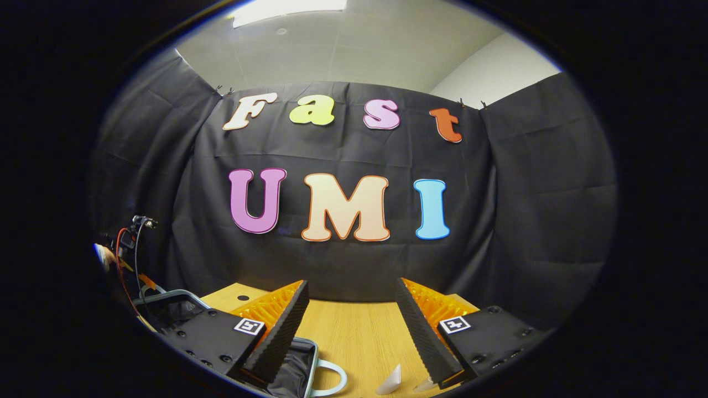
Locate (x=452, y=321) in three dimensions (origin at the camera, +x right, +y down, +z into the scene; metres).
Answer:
(0.055, 0.074, 0.065)

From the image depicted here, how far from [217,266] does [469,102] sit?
2554 mm

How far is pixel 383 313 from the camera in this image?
61.6 cm

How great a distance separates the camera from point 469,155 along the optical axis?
86.7cm

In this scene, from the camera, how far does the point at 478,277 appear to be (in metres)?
0.788

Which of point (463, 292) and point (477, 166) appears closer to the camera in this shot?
point (463, 292)

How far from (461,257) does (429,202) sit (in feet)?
1.299

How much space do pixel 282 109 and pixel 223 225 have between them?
2.527ft

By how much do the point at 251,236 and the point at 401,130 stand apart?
95.6 centimetres

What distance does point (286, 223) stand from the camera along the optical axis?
0.713 m

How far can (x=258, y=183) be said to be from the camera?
722mm

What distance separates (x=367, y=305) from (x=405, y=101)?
50.68 inches

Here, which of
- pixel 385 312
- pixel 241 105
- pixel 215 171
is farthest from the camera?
pixel 241 105

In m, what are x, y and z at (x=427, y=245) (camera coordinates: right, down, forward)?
(0.345, 0.218, 0.759)

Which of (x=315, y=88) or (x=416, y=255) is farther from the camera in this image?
(x=315, y=88)

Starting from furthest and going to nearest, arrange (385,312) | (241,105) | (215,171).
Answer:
(241,105) > (215,171) > (385,312)

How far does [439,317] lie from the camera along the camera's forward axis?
80 millimetres

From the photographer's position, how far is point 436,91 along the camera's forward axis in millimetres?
1895

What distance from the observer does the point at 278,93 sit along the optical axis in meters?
0.823

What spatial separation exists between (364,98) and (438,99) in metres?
0.541

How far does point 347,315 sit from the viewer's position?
0.589 metres

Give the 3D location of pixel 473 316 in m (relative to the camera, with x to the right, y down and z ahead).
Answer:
(0.069, 0.073, 0.063)

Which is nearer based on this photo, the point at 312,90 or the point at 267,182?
the point at 267,182
